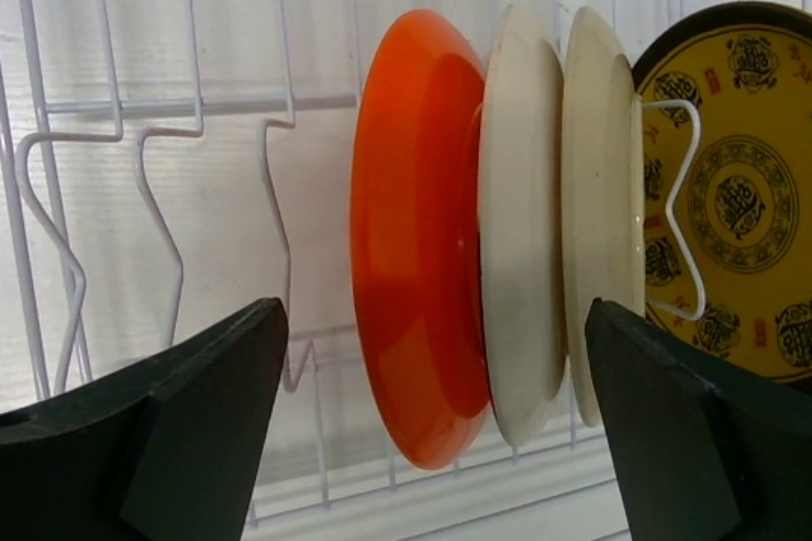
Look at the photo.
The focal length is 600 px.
my fingertips and the dark yellow-patterned plate at 799,208, less than 10 cm apart?
Options: No | Yes
Answer: No
In this picture, the white plate at 523,322 is left of the gripper or right?
Options: right | left
Answer: right
What is the Euclidean distance from the gripper fingertips to the bright orange-red round plate at 415,144?
Options: 4 cm | 17 cm | 8 cm
Answer: 4 cm
